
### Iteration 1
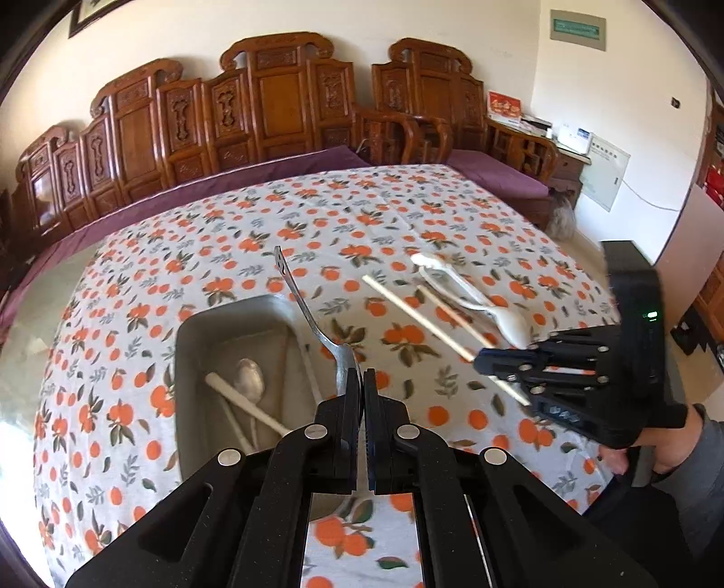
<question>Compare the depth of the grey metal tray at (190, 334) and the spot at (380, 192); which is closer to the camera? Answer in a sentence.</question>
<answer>Depth-wise, of the grey metal tray at (190, 334) and the spot at (380, 192), the nearer is the grey metal tray at (190, 334).</answer>
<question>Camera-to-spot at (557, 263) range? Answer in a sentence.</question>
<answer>Measured from the camera, the spot at (557, 263) is 419 mm away.</answer>
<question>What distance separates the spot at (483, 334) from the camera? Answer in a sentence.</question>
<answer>From where the picture was taken, the spot at (483, 334) is about 309 mm away.</answer>
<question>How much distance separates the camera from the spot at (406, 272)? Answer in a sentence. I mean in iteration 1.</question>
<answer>Along the camera's viewing axis, the spot at (406, 272) is 380 mm out.</answer>

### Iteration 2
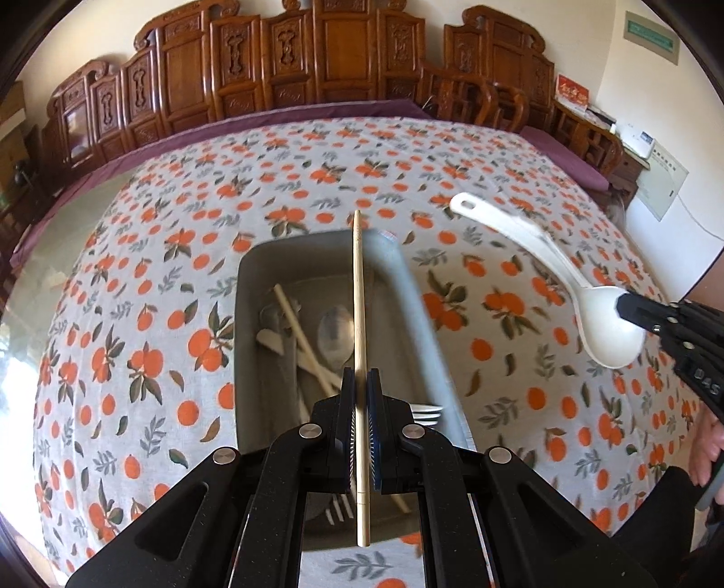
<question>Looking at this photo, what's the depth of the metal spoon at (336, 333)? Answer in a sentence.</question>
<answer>The metal spoon at (336, 333) lies at roughly 208 mm from the camera.</answer>

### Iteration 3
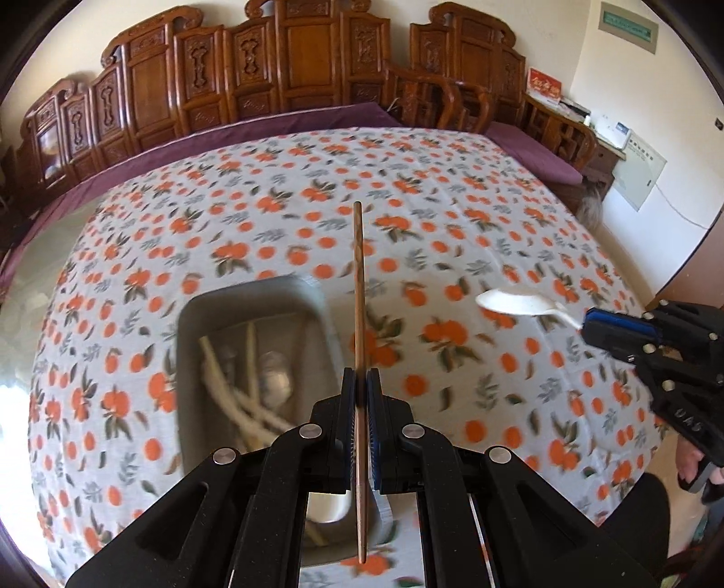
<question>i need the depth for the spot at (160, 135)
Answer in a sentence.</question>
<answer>Seen from the camera, the spot at (160, 135) lies at a depth of 799 mm.</answer>
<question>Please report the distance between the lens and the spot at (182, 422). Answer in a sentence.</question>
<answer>The depth of the spot at (182, 422) is 152 mm.</answer>
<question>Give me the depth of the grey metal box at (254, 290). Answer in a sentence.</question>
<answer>The range from the camera to the grey metal box at (254, 290) is 220 mm.</answer>
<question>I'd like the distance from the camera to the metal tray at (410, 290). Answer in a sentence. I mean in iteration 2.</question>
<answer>The range from the camera to the metal tray at (410, 290) is 194 mm.</answer>

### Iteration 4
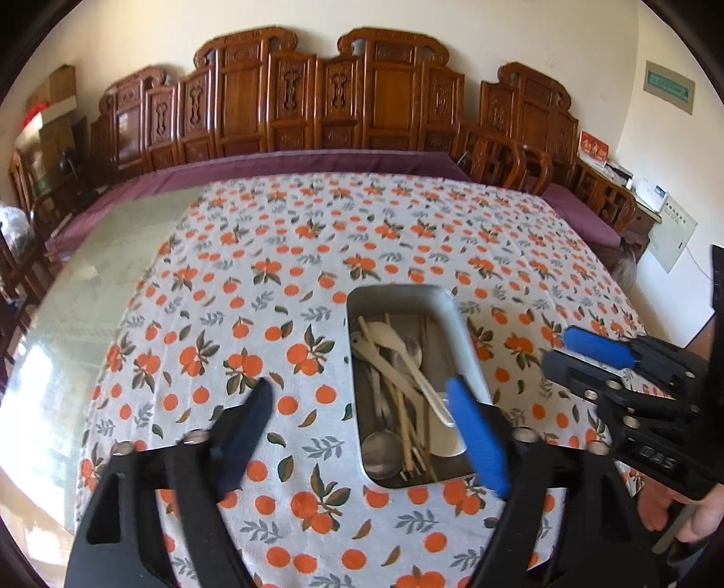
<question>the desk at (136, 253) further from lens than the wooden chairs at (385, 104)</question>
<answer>Nope.</answer>
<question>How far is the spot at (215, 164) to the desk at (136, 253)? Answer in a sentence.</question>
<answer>A string stretched from the spot at (215, 164) to the desk at (136, 253) would measure 838 mm.</answer>
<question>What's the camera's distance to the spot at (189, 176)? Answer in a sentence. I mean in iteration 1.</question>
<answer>The distance between the lens and the spot at (189, 176) is 991 mm.</answer>
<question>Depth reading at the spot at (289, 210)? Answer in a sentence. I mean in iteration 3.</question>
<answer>From where the picture was taken, the spot at (289, 210) is about 353 mm away.</answer>
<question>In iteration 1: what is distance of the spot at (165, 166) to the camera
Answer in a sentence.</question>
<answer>Relative to the camera, the spot at (165, 166) sits at a depth of 911 mm.</answer>
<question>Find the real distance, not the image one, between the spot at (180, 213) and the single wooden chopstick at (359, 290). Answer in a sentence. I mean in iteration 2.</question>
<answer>Measured in 3D, the distance from the spot at (180, 213) to the single wooden chopstick at (359, 290) is 325 mm.</answer>
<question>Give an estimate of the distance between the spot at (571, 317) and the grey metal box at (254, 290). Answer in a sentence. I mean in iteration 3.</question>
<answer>The spot at (571, 317) and the grey metal box at (254, 290) sit about 239 mm from each other.</answer>
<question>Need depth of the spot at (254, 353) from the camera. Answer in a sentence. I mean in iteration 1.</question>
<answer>The spot at (254, 353) appears at a camera distance of 280 mm.</answer>
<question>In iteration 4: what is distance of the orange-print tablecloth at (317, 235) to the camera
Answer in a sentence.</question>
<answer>Relative to the camera, the orange-print tablecloth at (317, 235) sits at a depth of 458 mm.</answer>
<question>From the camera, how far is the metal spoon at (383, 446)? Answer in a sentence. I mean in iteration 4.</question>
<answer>From where the picture was taken, the metal spoon at (383, 446) is about 233 mm away.</answer>
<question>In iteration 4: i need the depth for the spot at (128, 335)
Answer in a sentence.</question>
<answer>The spot at (128, 335) sits 295 mm from the camera.</answer>
